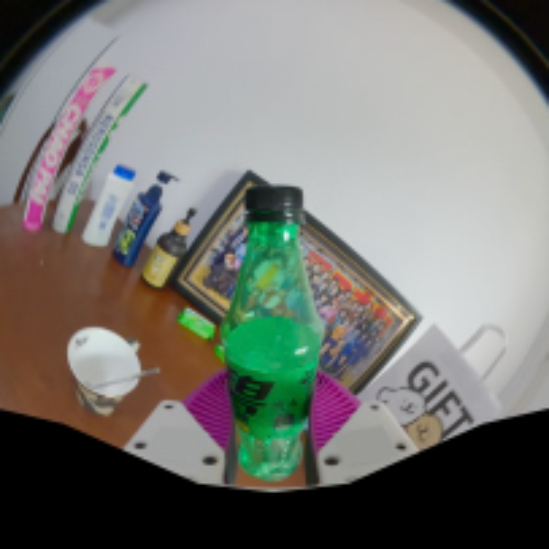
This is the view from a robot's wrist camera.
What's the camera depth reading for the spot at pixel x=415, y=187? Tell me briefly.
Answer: Roughly 55.1cm.
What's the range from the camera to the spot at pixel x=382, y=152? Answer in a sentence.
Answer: The camera is 54.1cm from the spot at pixel x=382, y=152.
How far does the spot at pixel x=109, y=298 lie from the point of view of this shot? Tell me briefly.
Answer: Approximately 38.4cm.
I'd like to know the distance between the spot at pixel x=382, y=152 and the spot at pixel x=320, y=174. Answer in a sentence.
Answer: That's roughly 19.6cm.
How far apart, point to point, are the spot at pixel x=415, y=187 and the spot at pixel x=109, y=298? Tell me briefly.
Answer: Best guess: 80.1cm.
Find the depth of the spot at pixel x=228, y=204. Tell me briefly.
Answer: Maybe 54.5cm.
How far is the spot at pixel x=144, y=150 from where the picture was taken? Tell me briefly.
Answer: Looks like 58.1cm.
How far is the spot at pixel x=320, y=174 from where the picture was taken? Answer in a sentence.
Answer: The camera is 57.4cm from the spot at pixel x=320, y=174.
